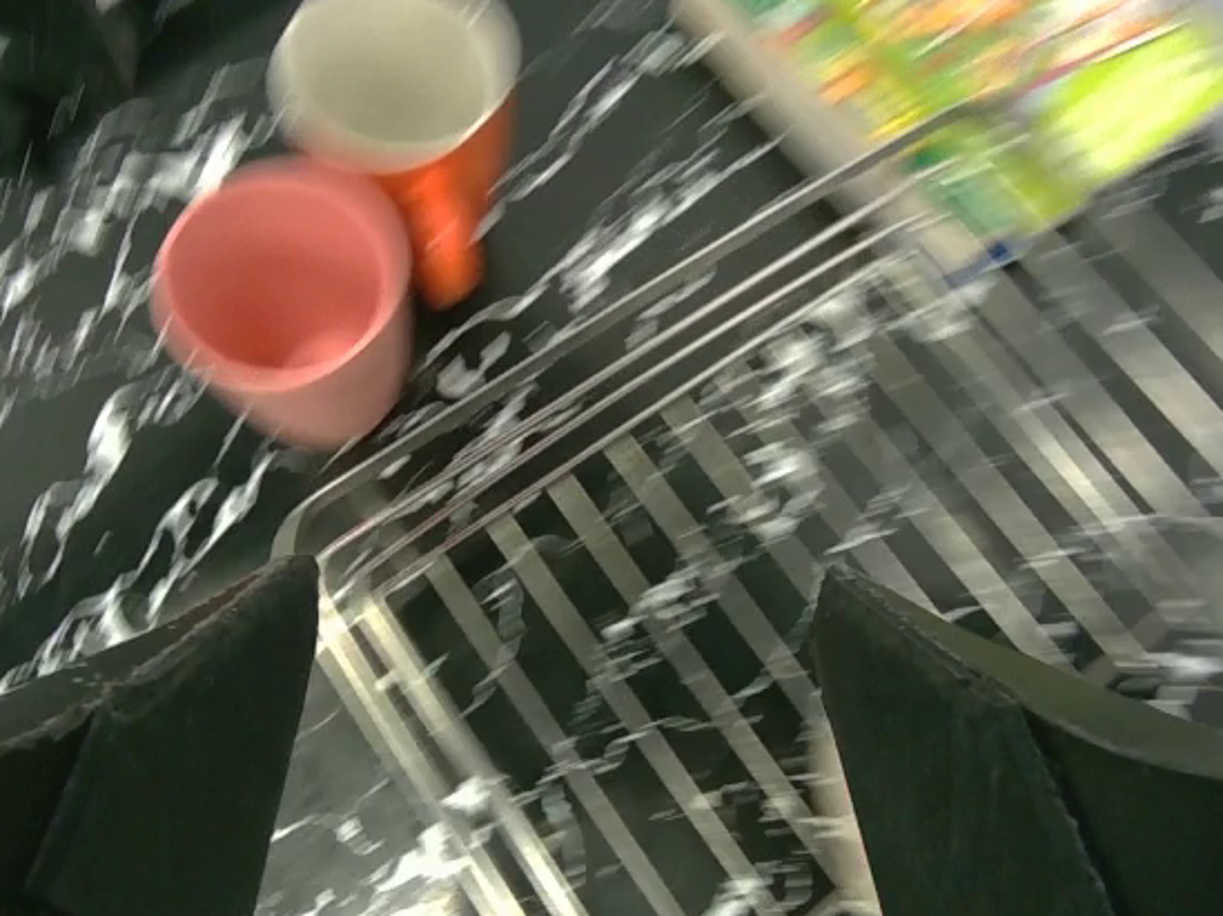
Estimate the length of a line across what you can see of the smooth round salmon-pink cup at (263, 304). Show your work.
Real span ≈ 8.2 cm
Opposite edges: (152, 304), (408, 304)
Apparent span = 408 − 152 = 256 px
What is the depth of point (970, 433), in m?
0.407
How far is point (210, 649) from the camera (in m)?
0.106
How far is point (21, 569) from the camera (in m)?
0.356
